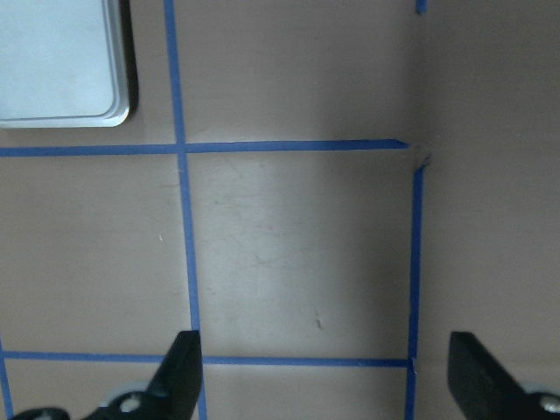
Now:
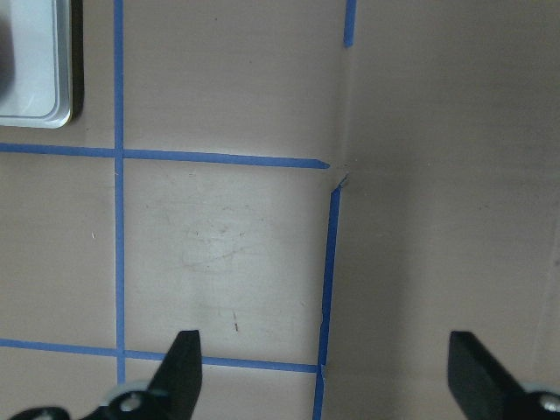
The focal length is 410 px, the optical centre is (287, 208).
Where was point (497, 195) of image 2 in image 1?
out of view
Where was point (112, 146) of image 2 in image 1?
[173, 141]
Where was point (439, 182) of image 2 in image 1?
[535, 151]
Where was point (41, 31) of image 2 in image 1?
[92, 22]
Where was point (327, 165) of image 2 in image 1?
[407, 145]
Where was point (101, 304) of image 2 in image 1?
[173, 310]
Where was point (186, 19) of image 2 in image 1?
out of view
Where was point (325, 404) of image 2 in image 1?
[416, 399]
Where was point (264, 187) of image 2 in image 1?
[341, 173]
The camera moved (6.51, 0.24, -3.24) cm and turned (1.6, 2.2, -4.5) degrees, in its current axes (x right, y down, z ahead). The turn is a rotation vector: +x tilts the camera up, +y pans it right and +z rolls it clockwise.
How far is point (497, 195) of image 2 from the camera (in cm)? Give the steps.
Match in image 1: out of view, so can't triangulate
Depth ≈ 43.7 cm
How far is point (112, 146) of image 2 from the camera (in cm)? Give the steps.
Match in image 1: (173, 141)
Lens distortion: small
Without the rotation = (173, 141) rotated by (-1.6, -2.2, 4.5) degrees = (162, 143)
Shift in x = 162 − 112 = 50 px
Pixels from centre = 162 − 287 = -125 px
Depth = (focal length × move right − pixels from centre × move ahead) / shift = (410 × 6.51 − (-125) × (-3.24)) / 50 = (2669.1 − 405) / 50 = 2264.1 / 50 = 45.3 cm
